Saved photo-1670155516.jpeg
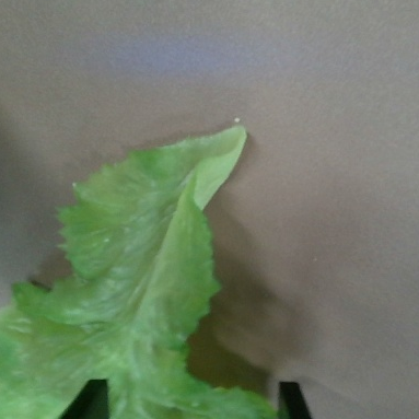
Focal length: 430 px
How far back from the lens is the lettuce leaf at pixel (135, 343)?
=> around 14.2cm
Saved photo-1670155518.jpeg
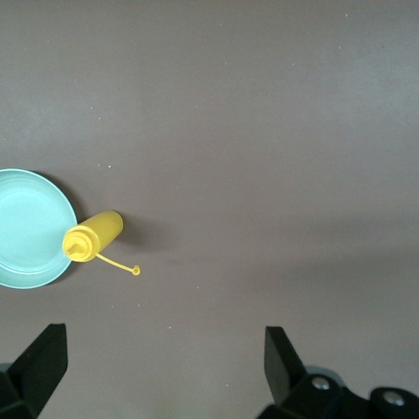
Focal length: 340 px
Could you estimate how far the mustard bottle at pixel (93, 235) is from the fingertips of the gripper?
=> around 27.9cm
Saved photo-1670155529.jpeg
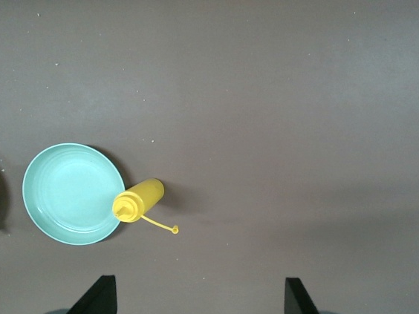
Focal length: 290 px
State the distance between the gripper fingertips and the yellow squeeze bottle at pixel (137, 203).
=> around 27.4cm
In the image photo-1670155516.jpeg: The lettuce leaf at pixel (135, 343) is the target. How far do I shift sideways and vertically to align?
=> left 1.9cm and up 3.0cm
